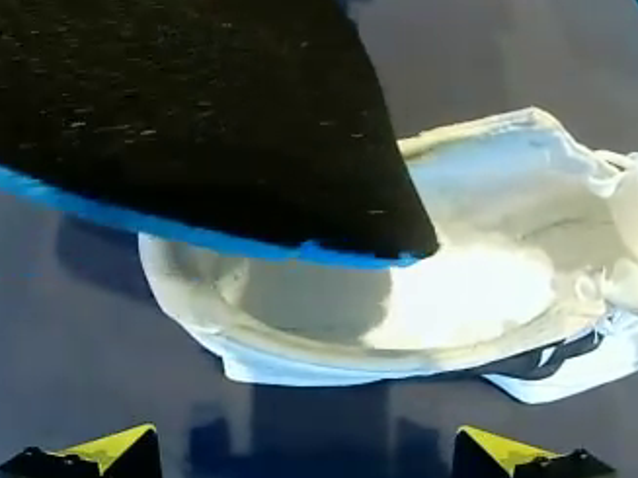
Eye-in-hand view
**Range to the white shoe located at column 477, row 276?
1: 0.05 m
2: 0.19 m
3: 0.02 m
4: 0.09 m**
2

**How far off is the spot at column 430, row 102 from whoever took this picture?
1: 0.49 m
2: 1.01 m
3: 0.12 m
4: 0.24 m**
4

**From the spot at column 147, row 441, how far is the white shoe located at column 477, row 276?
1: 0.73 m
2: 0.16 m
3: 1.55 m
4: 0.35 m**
2

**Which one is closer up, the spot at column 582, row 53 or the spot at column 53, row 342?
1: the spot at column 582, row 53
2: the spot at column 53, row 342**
2

